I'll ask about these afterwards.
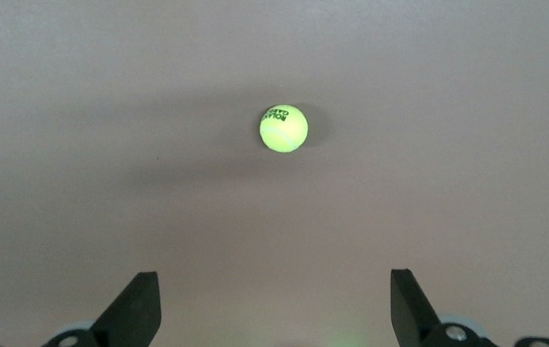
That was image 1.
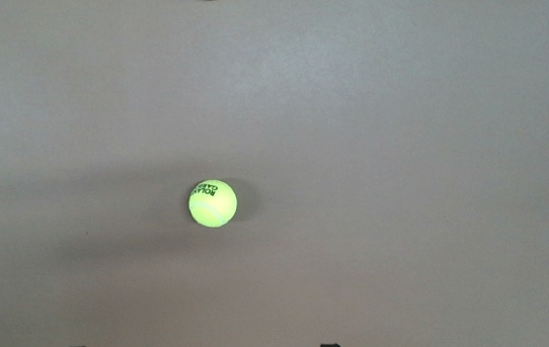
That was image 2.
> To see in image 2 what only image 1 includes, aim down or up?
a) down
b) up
a)
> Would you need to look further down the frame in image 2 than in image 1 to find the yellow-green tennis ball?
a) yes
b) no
a)
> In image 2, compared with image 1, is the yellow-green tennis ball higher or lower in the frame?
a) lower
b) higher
a)
